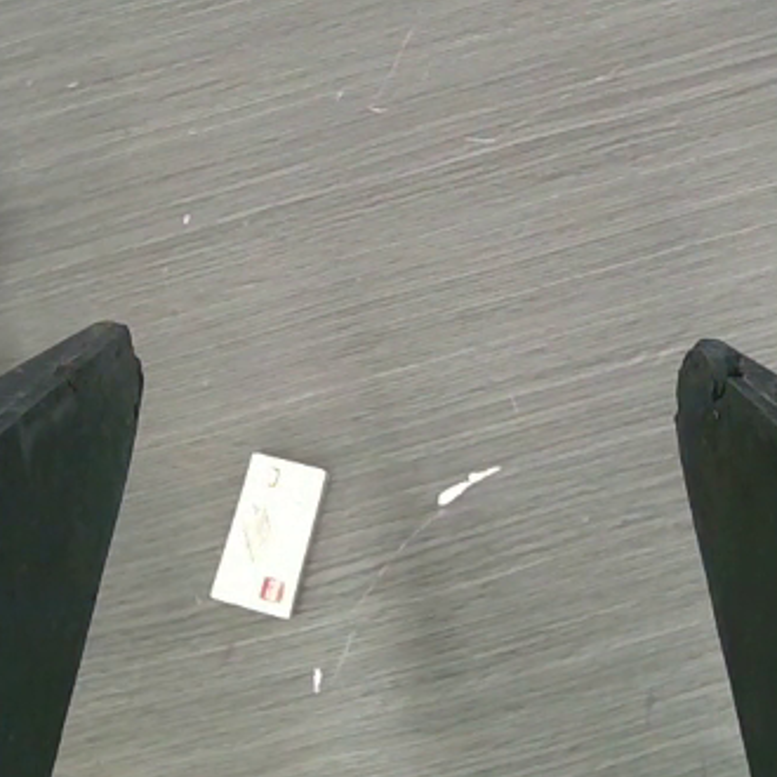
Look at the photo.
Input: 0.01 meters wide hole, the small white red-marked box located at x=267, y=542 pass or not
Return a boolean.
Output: False
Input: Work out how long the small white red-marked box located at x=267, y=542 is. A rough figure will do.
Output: 0.05 meters
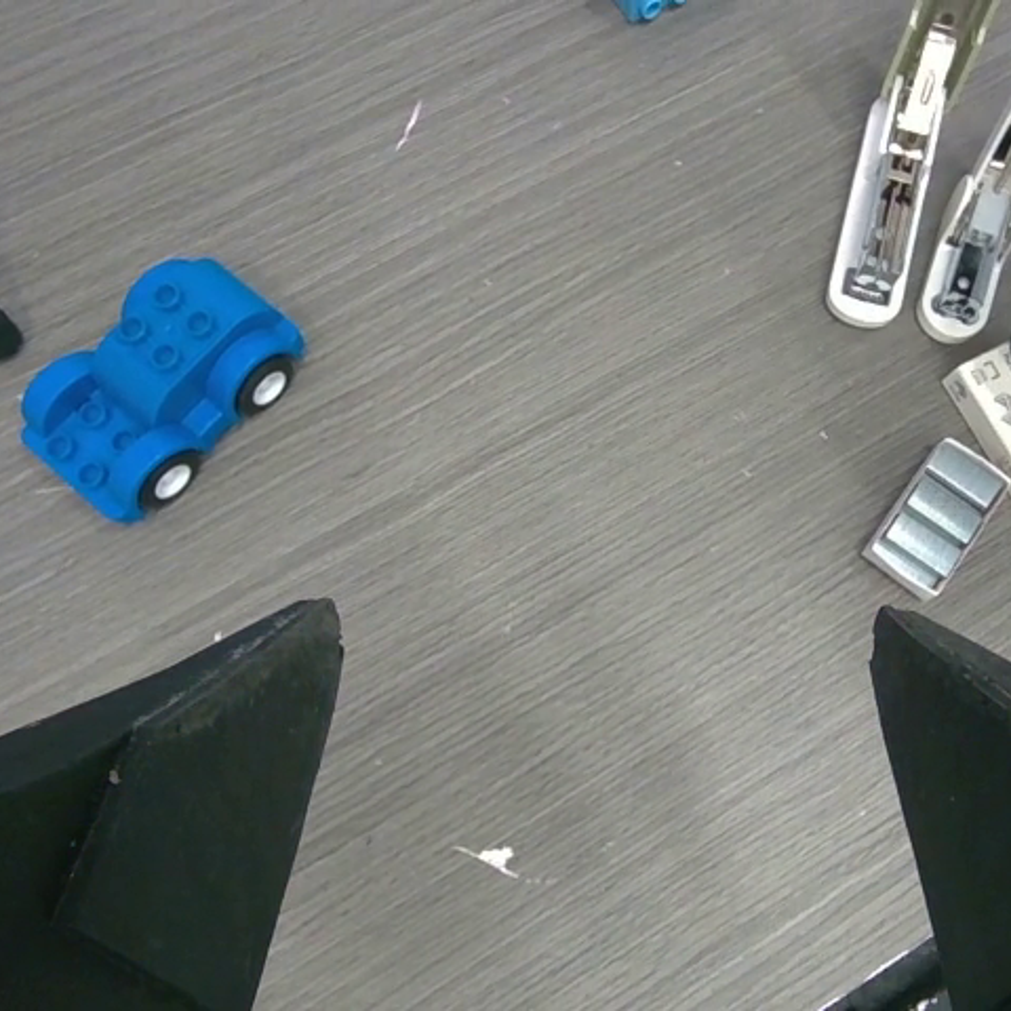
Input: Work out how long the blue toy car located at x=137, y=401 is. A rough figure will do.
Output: 0.09 meters
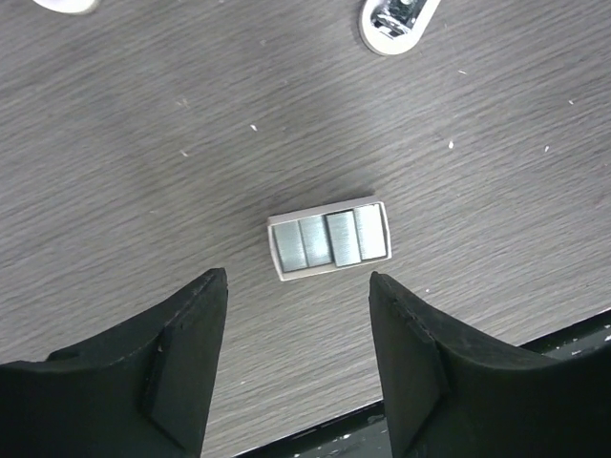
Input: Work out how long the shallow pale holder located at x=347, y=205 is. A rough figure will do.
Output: 0.06 meters
